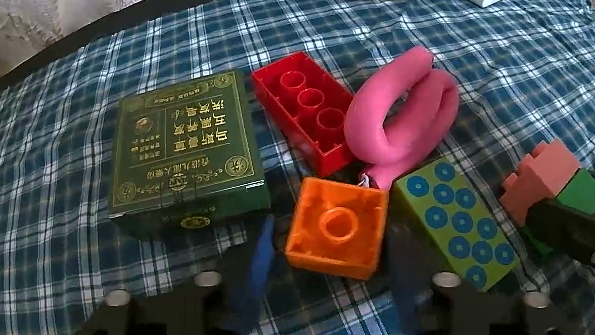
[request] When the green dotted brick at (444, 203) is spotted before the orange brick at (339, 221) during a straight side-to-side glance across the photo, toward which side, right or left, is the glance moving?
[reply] left
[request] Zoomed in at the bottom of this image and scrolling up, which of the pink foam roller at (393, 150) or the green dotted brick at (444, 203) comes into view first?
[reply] the green dotted brick
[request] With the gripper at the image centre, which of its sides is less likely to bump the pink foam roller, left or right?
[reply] left
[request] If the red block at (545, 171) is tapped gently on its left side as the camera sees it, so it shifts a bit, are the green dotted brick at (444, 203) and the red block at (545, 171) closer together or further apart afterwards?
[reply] further apart
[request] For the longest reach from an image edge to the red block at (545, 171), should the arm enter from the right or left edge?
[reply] left
